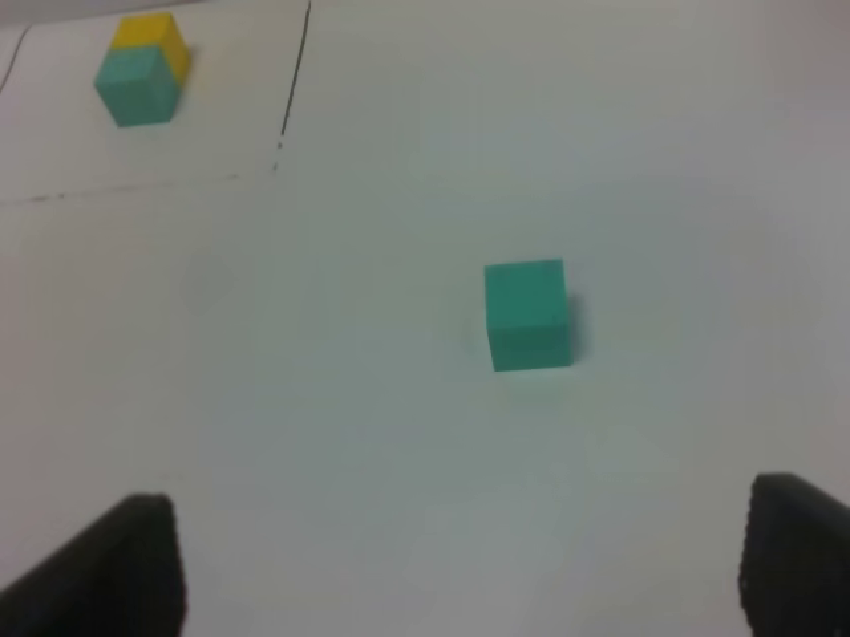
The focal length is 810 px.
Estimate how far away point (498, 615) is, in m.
0.34
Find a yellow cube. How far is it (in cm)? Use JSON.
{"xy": [149, 29], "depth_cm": 57.9}
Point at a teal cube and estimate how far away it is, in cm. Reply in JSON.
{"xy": [529, 332], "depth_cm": 39.2}
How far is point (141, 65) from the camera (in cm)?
55.4
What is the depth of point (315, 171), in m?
0.53
